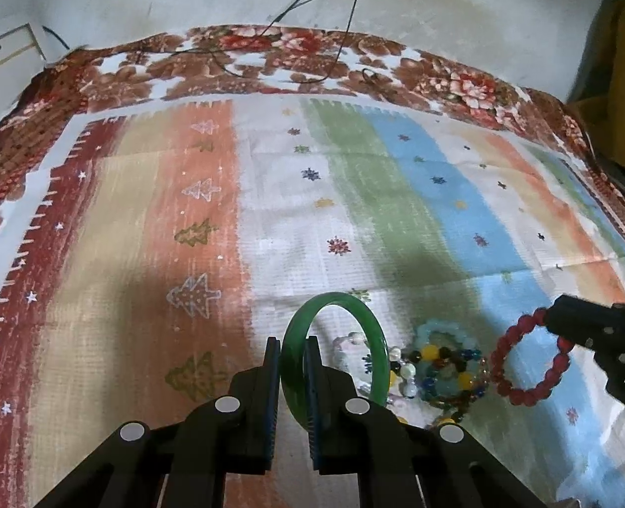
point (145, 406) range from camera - 164 millimeters
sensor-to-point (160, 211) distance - 284 millimeters
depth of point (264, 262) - 263 millimeters
